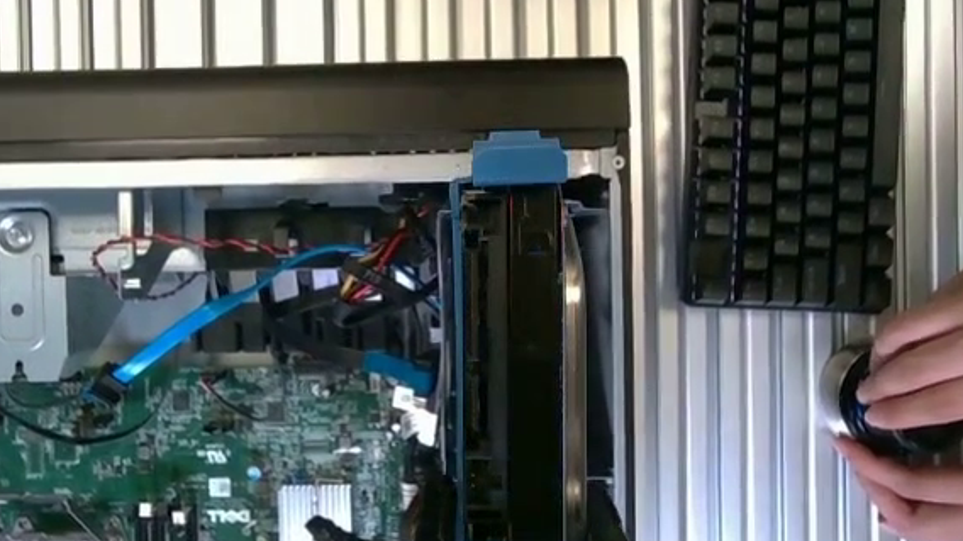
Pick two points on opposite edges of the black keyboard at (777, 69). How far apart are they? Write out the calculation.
Physical span ≈ 12.1 cm
Opposite edges: (699, 65), (902, 76)
Span in pixels = √((902 − 699)² + (76 − 65)²) = 203 px
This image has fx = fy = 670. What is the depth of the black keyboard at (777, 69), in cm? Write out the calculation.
Depth = focal length × physical span ÷ span in pixels = 670 × 12.1 ÷ 203 = 39.9 cm
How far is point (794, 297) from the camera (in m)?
0.40
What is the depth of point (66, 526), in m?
0.41
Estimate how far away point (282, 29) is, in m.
0.43
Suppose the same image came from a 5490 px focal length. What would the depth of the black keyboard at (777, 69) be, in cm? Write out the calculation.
Depth = focal length × physical span ÷ span in pixels = 5490 × 12.1 ÷ 203 = 327.2 cm
